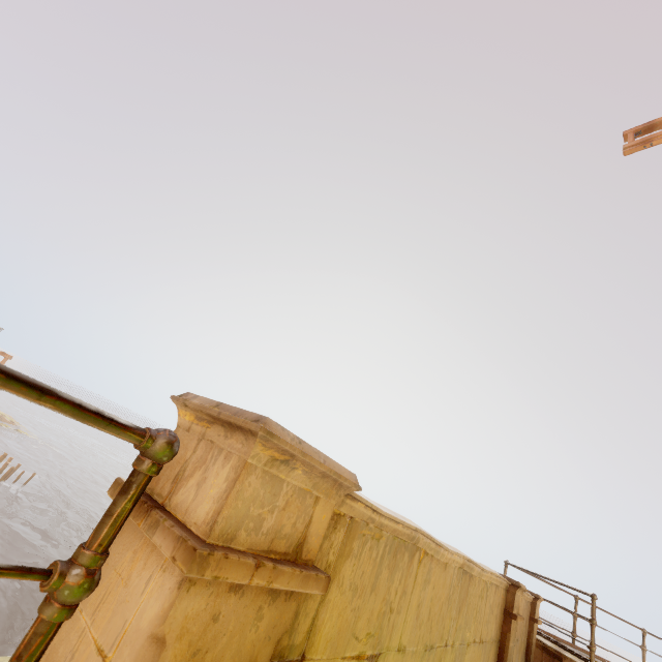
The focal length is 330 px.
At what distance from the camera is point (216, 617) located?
0.92 metres

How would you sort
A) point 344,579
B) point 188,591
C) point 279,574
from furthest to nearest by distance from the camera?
point 344,579 → point 279,574 → point 188,591

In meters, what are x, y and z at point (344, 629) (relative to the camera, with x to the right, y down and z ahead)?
(0.07, 1.41, 1.57)

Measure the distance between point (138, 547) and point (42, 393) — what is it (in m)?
0.57

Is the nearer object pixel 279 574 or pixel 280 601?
pixel 279 574

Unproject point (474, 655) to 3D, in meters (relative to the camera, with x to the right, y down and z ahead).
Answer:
(1.41, 3.20, 3.26)

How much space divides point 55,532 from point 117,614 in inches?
1289

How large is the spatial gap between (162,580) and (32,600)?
23.8 metres

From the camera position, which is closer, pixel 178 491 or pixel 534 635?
pixel 178 491

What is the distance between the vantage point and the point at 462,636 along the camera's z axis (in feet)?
9.72

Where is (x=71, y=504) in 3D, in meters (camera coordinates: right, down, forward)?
(-23.86, 15.96, 30.48)

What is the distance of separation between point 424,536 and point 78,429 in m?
101

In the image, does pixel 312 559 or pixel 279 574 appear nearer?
pixel 279 574

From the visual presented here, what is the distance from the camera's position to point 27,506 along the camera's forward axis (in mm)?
25656

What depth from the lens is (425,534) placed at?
7.12 ft

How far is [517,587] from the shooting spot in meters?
4.29

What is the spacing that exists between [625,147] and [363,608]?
12.9 metres

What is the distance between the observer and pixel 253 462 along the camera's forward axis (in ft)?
3.28

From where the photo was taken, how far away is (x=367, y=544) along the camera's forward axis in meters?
1.69

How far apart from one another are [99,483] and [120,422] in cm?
5356

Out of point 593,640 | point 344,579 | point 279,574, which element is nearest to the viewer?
point 279,574

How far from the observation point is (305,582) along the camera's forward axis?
3.66 feet

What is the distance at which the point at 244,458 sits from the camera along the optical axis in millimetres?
994
